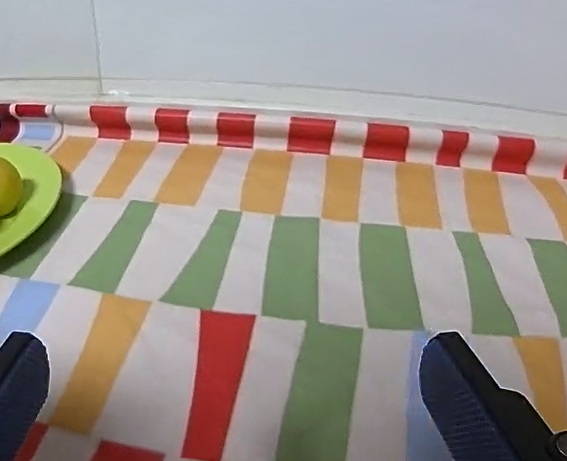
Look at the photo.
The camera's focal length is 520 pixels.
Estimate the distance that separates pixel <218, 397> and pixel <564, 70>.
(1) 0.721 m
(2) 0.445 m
(2)
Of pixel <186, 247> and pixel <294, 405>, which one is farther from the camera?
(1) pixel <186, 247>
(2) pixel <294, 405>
(1)
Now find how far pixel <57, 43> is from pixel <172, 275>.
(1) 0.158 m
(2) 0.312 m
(2)
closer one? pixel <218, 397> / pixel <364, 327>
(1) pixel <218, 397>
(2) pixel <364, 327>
(1)
